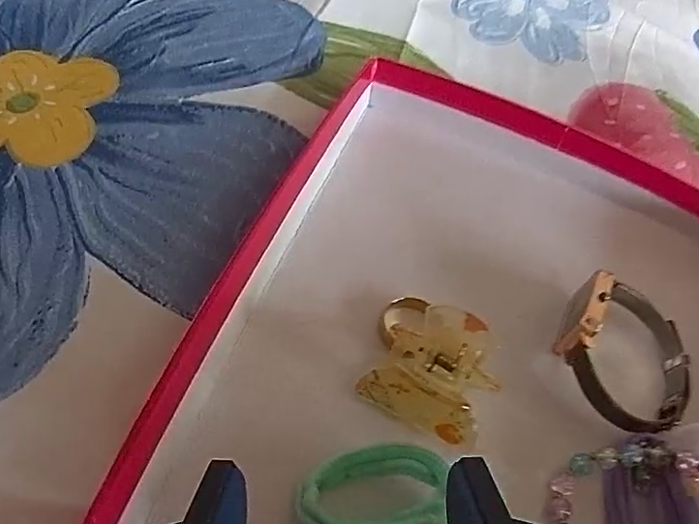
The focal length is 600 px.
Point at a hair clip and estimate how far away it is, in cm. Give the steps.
Position in the image: (440, 348)
Edges: (407, 423), (460, 308)
Span in the image = sqrt((460 - 407)**2 + (423 - 308)**2) = 127 px
Physical span ~ 3.9 cm
Distance = focal length * physical span / span in the image = 600 * 3.9 / 127 = 18.4 cm
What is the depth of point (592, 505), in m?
0.180
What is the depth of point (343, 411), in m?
0.186
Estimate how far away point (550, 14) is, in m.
0.342
